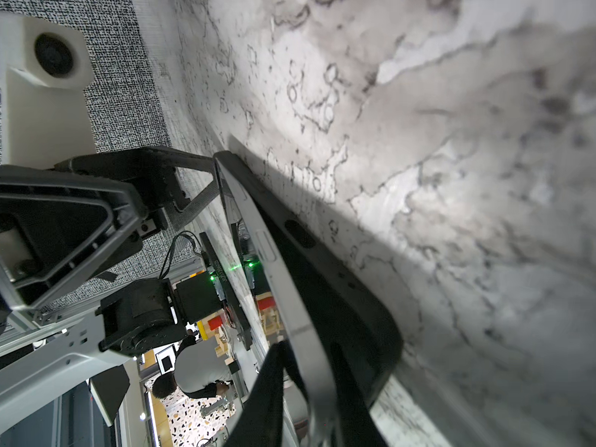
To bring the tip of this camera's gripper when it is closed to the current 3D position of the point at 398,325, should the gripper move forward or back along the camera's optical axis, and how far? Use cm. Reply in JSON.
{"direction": "back", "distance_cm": 1.9}

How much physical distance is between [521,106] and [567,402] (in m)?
0.049

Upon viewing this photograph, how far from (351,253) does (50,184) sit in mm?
138

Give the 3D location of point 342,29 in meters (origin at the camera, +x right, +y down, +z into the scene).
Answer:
(0.011, -0.045, 0.060)

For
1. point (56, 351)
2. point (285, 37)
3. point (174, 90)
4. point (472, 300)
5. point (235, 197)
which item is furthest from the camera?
point (56, 351)

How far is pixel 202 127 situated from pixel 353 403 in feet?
0.729

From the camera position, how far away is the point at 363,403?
0.066 m

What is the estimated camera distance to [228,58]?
125mm

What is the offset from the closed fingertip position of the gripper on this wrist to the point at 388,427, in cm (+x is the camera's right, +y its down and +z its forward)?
(3.4, 3.0, 0.6)

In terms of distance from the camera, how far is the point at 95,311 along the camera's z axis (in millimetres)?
349

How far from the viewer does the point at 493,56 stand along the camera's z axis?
1.45 inches

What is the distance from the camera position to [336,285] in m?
0.083

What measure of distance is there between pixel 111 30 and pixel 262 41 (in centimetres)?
49.1

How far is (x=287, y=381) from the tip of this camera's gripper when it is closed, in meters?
0.017

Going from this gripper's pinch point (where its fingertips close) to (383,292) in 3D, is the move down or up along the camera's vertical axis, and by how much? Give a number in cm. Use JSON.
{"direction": "up", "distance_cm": 2.7}

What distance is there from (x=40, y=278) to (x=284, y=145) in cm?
13.3

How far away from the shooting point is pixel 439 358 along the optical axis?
0.219 feet

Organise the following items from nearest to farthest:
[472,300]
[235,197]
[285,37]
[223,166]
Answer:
[472,300] < [285,37] < [235,197] < [223,166]

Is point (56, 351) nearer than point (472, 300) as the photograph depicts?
No

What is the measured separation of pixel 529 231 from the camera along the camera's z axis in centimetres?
4.0

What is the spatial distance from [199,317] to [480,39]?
413mm

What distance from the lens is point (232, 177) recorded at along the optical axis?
5.27 inches

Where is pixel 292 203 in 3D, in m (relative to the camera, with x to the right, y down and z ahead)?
(-0.002, -0.009, 0.114)

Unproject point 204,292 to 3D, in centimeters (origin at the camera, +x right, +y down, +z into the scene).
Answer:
(-14.0, 9.7, 38.6)

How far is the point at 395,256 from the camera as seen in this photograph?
2.70 inches

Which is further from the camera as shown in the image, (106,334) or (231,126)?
(106,334)

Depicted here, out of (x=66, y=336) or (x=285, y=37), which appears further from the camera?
(x=66, y=336)
